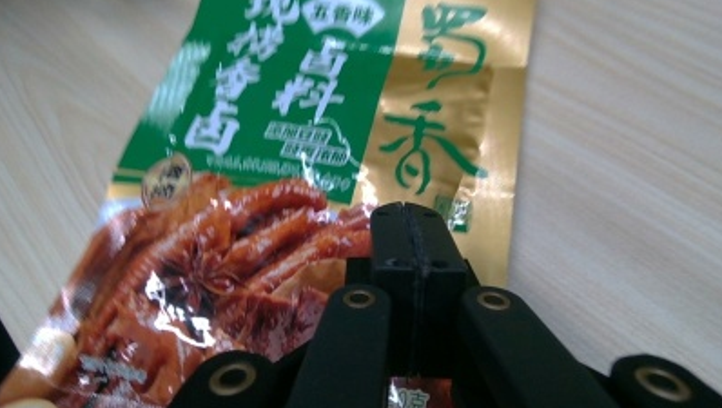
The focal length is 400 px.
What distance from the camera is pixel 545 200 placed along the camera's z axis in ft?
0.495

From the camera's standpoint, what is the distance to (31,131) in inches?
7.77

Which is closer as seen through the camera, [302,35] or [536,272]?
[536,272]

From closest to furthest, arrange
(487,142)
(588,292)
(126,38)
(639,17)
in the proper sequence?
(588,292), (487,142), (639,17), (126,38)

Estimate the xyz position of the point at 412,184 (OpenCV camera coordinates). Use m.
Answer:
(0.020, -0.008, 0.151)

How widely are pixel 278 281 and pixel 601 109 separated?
5.82 inches

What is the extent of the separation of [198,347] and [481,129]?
0.133m

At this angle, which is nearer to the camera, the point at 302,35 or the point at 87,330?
the point at 87,330

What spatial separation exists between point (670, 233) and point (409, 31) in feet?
0.438

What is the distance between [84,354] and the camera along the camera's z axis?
140 millimetres

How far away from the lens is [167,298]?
0.141 m

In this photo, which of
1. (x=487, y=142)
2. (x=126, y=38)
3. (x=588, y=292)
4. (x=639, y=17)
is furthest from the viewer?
(x=126, y=38)

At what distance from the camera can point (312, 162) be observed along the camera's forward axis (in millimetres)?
155

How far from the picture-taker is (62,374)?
0.139 meters

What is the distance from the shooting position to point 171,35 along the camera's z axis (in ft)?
0.702

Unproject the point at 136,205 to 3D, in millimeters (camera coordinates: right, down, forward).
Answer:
(-90, 1, 158)

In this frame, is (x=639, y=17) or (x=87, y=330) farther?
(x=639, y=17)

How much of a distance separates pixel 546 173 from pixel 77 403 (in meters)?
0.190

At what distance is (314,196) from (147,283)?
0.226 feet

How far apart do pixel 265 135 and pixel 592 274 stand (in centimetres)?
13.4

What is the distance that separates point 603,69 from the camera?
0.563 feet

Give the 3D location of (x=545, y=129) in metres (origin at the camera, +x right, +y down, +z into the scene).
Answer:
(0.077, -0.031, 0.163)

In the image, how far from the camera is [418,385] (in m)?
0.118
